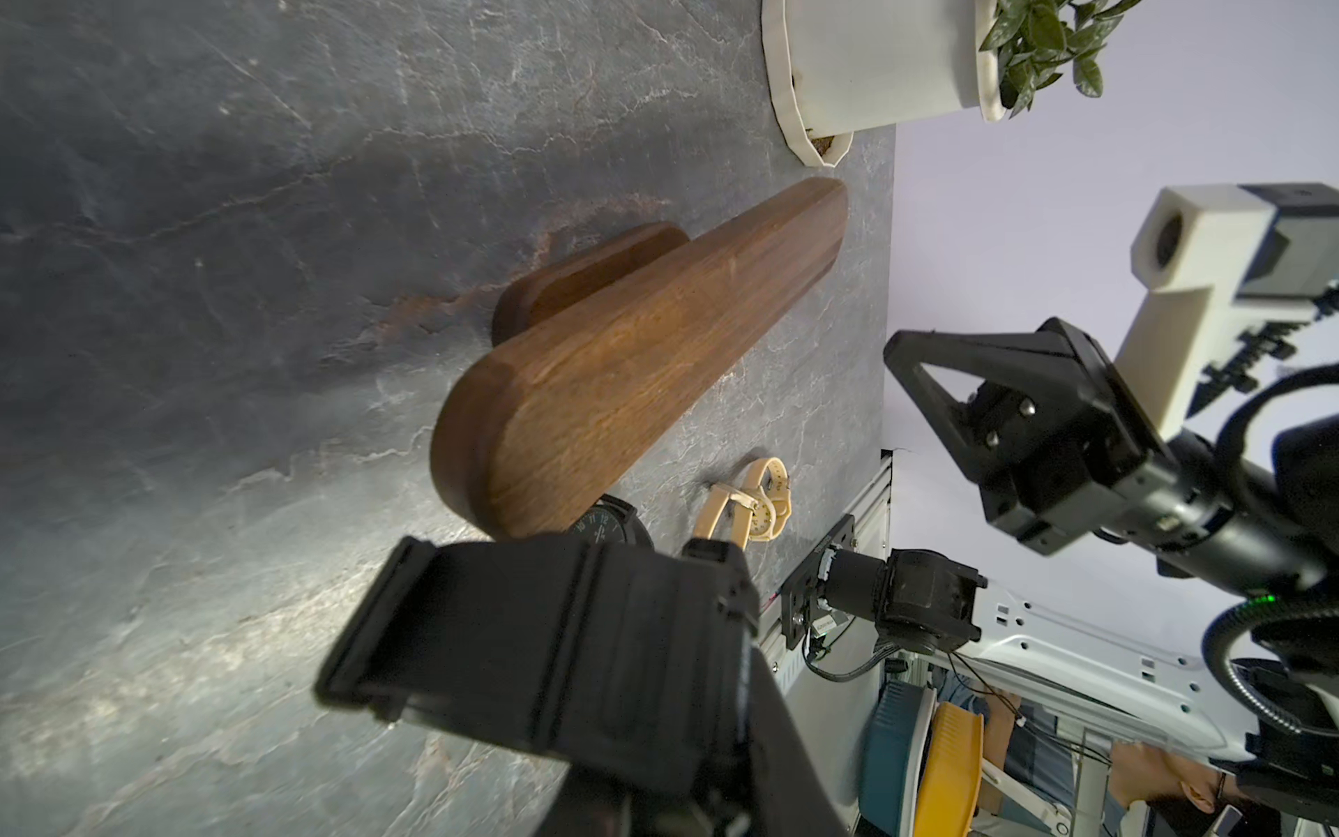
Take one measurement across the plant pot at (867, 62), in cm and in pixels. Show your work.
Real size ≈ 14.3 cm
Edges: (770, 86), (997, 64)
Apparent size = √((997 − 770)² + (86 − 64)²) = 228 px
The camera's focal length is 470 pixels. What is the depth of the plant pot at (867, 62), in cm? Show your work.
Depth = focal length × real size ÷ apparent size = 470 × 14.3 ÷ 228 = 29.5 cm
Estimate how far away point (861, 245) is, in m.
0.564
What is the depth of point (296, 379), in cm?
14.4
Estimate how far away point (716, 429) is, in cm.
33.7
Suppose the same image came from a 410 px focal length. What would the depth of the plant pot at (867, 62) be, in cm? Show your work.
Depth = focal length × real size ÷ apparent size = 410 × 14.3 ÷ 228 = 25.7 cm
